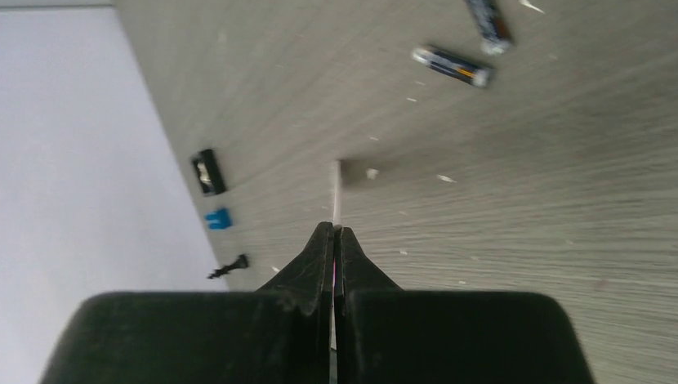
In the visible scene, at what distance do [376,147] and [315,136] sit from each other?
73 millimetres

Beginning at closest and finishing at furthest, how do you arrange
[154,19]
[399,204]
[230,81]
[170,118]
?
[399,204], [230,81], [154,19], [170,118]

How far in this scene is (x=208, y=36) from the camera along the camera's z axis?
15.93 inches

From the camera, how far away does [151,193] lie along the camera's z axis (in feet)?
2.571

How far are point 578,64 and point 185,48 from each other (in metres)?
0.477

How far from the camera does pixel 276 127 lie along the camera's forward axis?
350 millimetres

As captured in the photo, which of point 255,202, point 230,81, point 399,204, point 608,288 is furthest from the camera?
point 255,202

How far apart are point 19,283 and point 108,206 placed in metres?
0.194

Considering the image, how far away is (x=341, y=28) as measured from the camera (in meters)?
0.235

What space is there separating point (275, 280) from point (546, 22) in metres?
0.147

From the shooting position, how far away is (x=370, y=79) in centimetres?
23.0

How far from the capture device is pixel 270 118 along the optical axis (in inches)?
13.94

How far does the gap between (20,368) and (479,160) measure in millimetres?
848

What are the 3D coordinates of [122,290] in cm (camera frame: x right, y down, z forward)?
(-44.8, 20.4, 72.9)

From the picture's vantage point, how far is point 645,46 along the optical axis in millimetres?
122

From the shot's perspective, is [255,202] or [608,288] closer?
[608,288]

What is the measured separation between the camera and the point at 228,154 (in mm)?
483

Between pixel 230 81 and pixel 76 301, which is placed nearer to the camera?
pixel 230 81

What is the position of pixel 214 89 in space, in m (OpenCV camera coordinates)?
(-0.156, -0.129, 0.444)

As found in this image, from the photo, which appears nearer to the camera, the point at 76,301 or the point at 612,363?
the point at 612,363

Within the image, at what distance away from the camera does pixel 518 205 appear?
0.587 ft

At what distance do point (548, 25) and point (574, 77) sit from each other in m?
0.024

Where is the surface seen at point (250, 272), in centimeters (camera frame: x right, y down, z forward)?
(-14.8, 13.4, 58.8)
